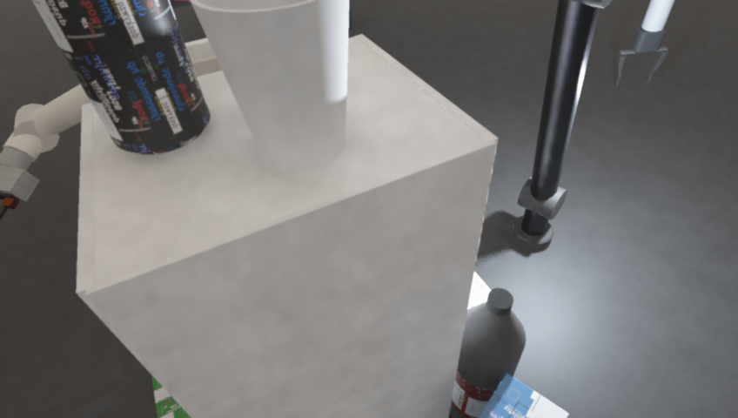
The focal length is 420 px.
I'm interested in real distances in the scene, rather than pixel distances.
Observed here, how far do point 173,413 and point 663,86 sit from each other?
66.42 inches

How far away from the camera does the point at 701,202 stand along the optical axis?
1.031m

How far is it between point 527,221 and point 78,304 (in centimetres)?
99.8

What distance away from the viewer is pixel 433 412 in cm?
61.6

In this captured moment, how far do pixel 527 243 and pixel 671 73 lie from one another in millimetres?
1057

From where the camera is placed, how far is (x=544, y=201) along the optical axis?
861mm

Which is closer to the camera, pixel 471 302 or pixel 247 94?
pixel 247 94

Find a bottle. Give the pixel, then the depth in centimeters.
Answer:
[486,353], 53.2 centimeters

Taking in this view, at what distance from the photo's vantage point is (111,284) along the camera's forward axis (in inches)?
9.17

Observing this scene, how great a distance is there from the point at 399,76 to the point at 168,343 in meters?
0.286

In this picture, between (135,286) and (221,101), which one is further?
(221,101)

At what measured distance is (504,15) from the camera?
1.972 metres

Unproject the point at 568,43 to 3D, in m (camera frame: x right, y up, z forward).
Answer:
(0.275, 0.229, 0.584)

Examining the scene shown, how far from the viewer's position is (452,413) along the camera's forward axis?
70.4 cm

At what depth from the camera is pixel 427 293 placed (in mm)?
394

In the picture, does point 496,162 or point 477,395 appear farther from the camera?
point 496,162

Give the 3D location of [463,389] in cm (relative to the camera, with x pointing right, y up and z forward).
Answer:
(13.8, -26.4, 61.9)

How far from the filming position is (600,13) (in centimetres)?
191.6
